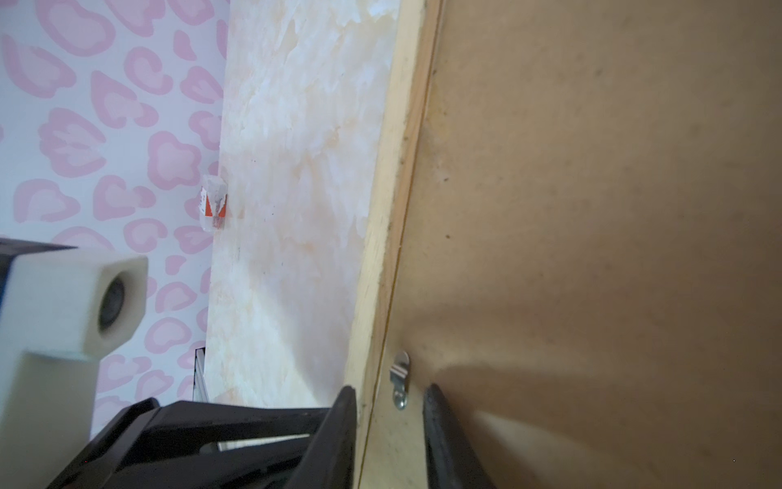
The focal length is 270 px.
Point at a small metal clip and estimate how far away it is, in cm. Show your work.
Location: (400, 369)
Edge pixels: (397, 407), (401, 351)
Size in the image = sqrt((401 - 397)^2 + (407 - 351)^2) = 56 px
Physical size: about 2.2 cm
Distance from the camera = focal length * physical size / size in the image = 270 * 2.2 / 56 = 10.6 cm
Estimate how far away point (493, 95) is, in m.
0.085
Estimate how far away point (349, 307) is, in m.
0.156
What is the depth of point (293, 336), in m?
0.213
